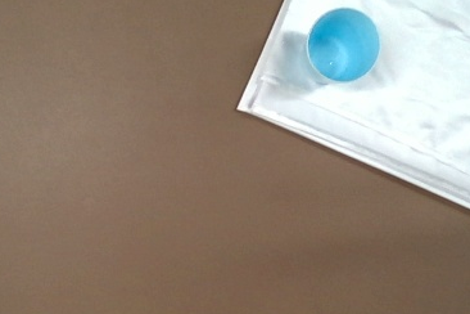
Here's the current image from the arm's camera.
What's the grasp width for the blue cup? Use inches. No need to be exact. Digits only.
3
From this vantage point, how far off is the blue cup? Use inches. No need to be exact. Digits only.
22
